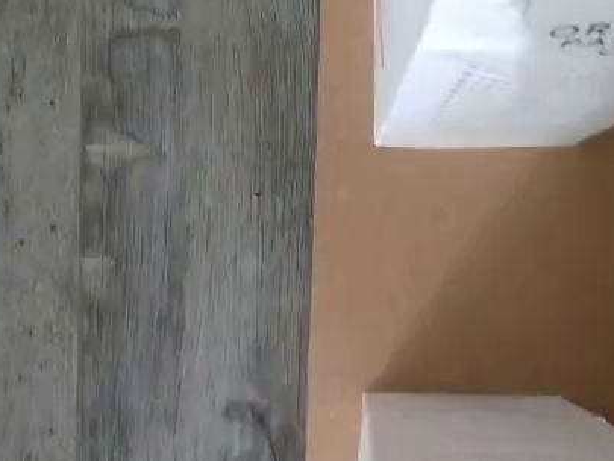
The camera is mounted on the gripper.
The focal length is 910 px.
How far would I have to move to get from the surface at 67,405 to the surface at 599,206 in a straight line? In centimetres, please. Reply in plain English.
The Euclidean distance from the surface at 67,405 to the surface at 599,206 measures 21.6 centimetres.
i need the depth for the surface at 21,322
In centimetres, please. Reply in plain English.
The distance between the lens and the surface at 21,322 is 36.6 centimetres.
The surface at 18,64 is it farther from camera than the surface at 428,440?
Yes
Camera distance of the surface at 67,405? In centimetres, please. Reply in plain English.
Seen from the camera, the surface at 67,405 lies at a depth of 36.5 centimetres.
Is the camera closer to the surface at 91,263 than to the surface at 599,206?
No
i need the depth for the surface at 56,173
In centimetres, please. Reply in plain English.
Seen from the camera, the surface at 56,173 lies at a depth of 36.8 centimetres.
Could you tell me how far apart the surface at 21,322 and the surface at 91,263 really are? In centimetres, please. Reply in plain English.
A string stretched from the surface at 21,322 to the surface at 91,263 would measure 3.5 centimetres.
